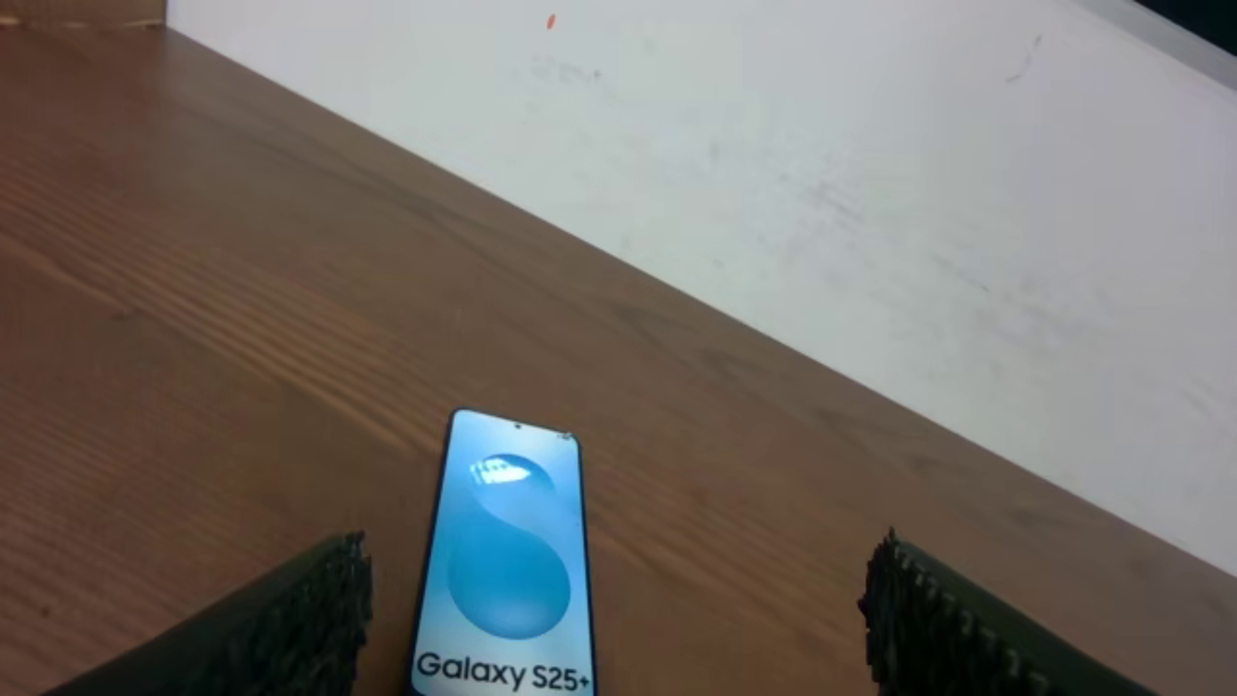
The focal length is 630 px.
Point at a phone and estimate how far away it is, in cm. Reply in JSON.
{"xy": [505, 606], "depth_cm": 26.3}
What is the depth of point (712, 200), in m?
0.585
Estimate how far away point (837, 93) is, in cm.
52.6
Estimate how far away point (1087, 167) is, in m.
0.517
